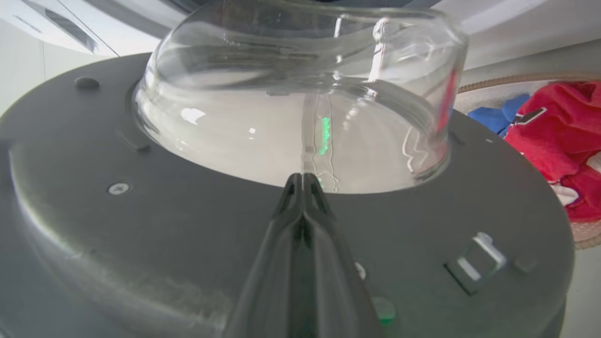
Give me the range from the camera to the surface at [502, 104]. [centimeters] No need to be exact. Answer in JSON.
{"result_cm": 39}
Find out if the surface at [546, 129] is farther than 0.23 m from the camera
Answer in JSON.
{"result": true}
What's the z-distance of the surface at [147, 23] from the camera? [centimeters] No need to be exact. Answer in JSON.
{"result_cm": 31}
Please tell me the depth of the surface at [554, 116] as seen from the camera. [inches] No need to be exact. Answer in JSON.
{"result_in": 12}
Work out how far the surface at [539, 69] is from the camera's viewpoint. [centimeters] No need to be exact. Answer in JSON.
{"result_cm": 35}
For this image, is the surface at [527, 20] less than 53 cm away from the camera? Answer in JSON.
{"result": true}
